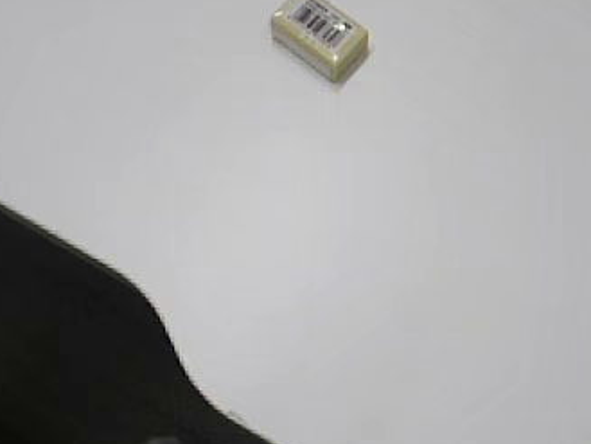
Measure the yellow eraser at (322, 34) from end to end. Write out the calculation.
Actual size ≈ 3.4 cm
Endpoints: (283, 5), (358, 61)
Size in pixels = √((358 − 283)² + (61 − 5)²) = 94 px
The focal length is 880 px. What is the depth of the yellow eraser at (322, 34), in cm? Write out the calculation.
Distance from the camera = focal length × actual size ÷ size in pixels = 880 × 3.4 ÷ 94 = 31.8 cm
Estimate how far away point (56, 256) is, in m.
0.983
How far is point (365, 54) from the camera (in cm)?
33.9
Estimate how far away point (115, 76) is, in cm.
33.0
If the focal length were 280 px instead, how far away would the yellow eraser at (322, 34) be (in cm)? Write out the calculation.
Distance from the camera = focal length × actual size ÷ size in pixels = 280 × 3.4 ÷ 94 = 10.1 cm
